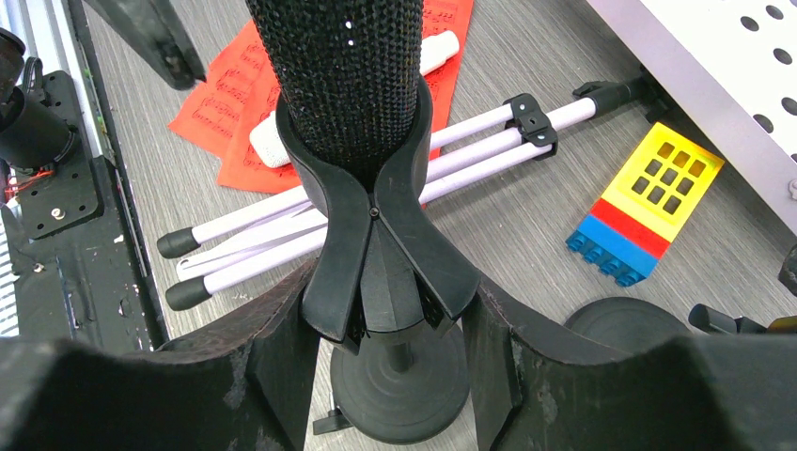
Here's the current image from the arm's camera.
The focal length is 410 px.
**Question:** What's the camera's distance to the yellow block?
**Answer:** 337 mm

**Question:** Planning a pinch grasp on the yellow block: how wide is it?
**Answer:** 64 mm

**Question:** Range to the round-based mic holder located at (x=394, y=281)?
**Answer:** 113 mm

